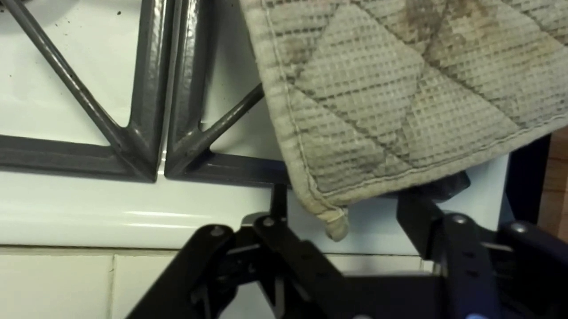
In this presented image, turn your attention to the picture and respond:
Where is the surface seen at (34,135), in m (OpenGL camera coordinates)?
(-0.157, 0.017, -0.204)

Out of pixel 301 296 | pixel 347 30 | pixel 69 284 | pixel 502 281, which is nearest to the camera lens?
pixel 301 296

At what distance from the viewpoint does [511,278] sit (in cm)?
11.5

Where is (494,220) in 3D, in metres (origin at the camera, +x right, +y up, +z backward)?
(0.179, -0.051, -0.280)

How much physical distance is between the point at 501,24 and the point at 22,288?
0.291 meters

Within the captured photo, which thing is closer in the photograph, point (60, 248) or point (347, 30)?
point (347, 30)

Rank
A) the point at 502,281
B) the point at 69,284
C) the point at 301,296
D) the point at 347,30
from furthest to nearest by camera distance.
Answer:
1. the point at 69,284
2. the point at 347,30
3. the point at 502,281
4. the point at 301,296

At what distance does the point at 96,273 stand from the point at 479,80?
0.236 m

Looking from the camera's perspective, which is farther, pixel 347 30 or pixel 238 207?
pixel 238 207

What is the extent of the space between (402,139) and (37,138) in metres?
0.215

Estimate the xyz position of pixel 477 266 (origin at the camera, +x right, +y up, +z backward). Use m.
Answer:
(0.052, -0.029, -0.090)

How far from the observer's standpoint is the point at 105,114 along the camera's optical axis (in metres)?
0.177

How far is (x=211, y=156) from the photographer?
0.702 ft

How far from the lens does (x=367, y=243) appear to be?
250 mm

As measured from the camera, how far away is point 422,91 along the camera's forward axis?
150 mm

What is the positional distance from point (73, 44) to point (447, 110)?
0.754 ft

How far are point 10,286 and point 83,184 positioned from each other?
2.61 inches

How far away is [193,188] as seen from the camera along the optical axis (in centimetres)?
21.4

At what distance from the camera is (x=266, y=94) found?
131 mm

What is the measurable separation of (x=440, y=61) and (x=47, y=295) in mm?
247

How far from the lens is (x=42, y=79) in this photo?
0.689 feet

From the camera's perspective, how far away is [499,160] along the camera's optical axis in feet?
0.907

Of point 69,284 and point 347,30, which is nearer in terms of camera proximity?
point 347,30
